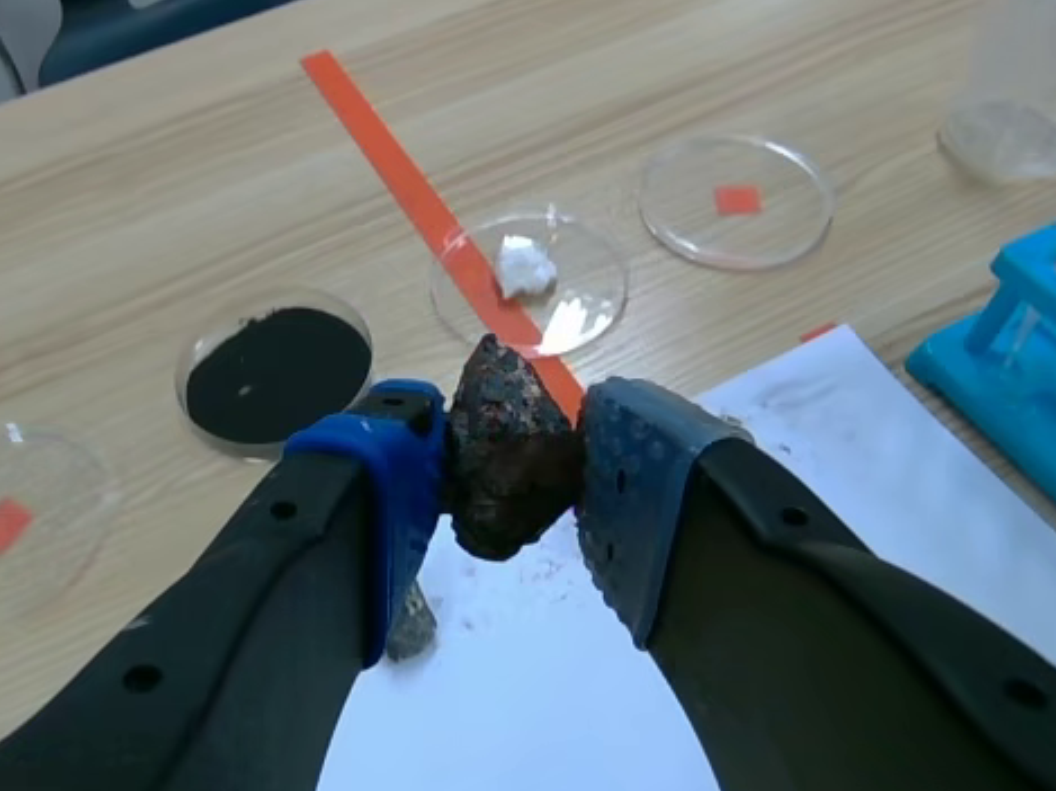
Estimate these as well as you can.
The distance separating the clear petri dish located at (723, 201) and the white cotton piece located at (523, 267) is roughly 0.115 metres.
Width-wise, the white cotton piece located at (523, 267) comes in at 0.027 metres.
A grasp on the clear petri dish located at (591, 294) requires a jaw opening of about 0.093 metres.
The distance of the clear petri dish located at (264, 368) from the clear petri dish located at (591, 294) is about 0.152 metres.
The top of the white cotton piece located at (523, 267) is 0.015 metres above the work surface.
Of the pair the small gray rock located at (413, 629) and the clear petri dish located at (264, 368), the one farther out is the clear petri dish.
